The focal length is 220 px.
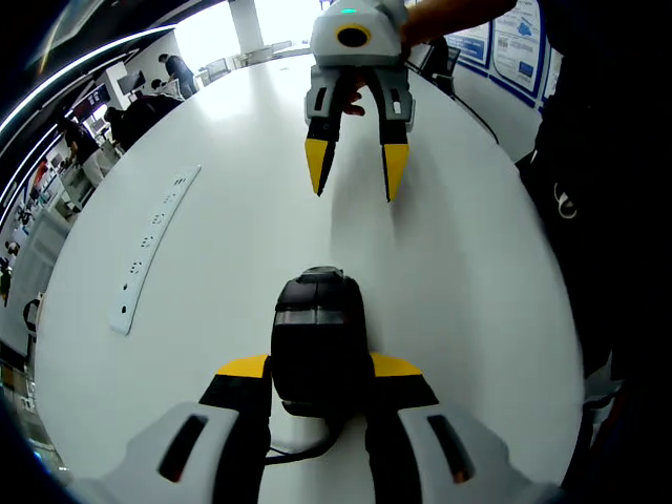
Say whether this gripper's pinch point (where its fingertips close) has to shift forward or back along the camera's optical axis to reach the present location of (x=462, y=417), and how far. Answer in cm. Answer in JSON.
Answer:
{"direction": "back", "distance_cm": 6.9}

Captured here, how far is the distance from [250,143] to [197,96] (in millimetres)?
964

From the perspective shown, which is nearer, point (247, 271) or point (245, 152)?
point (247, 271)

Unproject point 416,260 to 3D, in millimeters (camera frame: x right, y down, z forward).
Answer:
(80, 5, 193)

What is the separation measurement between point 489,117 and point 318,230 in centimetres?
218.8

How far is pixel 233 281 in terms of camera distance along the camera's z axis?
0.196m

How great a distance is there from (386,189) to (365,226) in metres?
0.050

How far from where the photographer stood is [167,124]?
0.579 metres

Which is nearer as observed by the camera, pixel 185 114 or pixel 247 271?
pixel 247 271

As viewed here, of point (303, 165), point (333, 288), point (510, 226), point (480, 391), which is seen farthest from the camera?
point (303, 165)

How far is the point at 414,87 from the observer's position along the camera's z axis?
0.495 m

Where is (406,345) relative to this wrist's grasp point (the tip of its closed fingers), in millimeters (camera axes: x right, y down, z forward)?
(57, 12, 40)

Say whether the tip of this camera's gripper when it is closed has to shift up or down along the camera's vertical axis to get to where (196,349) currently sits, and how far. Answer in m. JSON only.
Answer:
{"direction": "down", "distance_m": 0.027}

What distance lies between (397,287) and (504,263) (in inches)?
5.12

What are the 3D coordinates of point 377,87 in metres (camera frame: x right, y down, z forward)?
(0.044, -0.153, 0.157)

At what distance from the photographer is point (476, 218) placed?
8.44 inches

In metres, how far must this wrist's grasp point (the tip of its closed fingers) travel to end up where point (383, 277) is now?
0.093

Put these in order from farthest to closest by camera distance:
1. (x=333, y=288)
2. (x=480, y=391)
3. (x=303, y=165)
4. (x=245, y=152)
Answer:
1. (x=245, y=152)
2. (x=303, y=165)
3. (x=480, y=391)
4. (x=333, y=288)

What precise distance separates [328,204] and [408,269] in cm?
11.1

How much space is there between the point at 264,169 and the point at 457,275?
0.273 metres

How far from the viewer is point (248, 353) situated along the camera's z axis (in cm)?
16.0

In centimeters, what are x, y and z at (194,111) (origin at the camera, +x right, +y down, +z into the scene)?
(-49.6, -52.7, 57.5)

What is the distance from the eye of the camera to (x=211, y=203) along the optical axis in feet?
0.854

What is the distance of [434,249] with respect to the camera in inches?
7.79

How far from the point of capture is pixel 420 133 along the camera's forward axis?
1.045 feet

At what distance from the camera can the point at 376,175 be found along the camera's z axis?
0.259m

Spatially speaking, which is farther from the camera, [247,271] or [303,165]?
[303,165]
